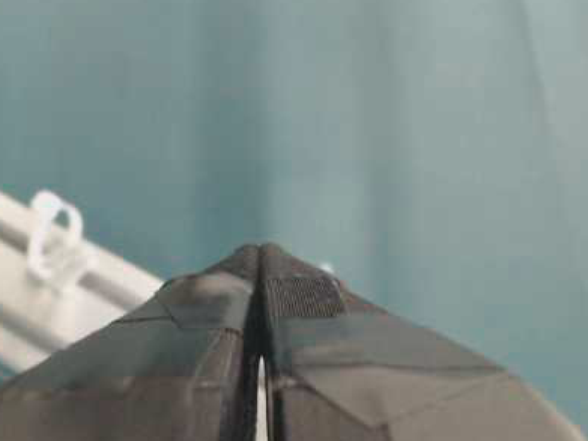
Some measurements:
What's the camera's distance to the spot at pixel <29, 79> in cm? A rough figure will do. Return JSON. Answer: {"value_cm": 46}
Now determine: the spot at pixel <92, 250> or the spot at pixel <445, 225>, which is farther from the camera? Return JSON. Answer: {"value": "spot at pixel <445, 225>"}
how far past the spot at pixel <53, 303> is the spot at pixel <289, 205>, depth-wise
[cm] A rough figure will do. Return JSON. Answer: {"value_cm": 7}
